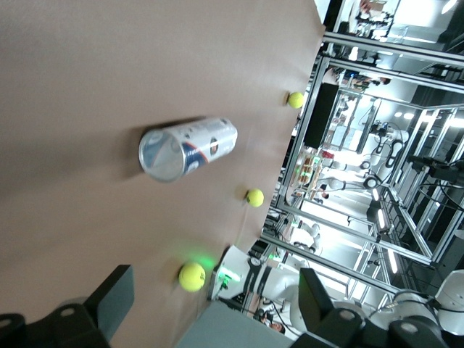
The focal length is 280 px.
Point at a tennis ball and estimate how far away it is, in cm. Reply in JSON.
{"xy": [192, 275], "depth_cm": 68.9}
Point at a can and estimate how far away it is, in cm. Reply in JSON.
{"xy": [171, 151], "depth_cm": 39.2}
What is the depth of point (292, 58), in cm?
104.0
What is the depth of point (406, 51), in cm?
132.2
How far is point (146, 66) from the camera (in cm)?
35.9
